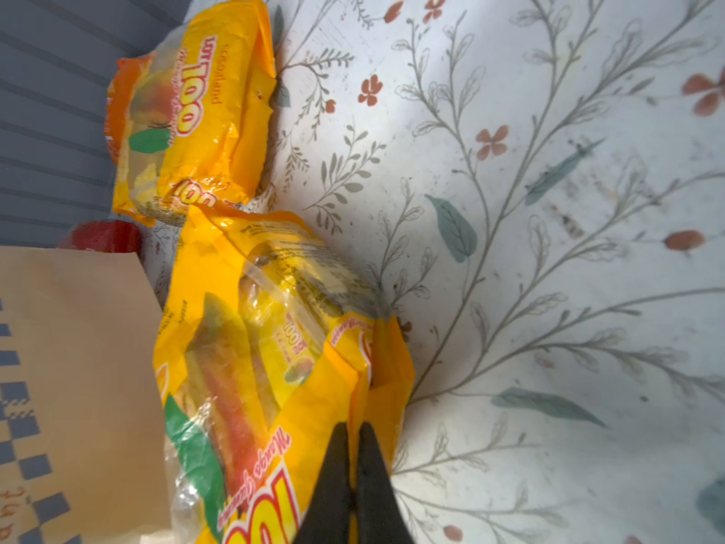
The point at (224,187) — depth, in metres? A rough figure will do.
about 0.20 metres
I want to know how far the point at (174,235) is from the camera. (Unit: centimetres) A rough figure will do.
about 33 centimetres
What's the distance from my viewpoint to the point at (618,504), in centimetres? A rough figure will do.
about 10 centimetres
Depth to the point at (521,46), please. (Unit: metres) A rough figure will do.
about 0.12 metres
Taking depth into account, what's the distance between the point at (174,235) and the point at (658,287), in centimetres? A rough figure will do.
about 38 centimetres
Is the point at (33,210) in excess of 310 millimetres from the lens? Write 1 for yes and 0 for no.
1
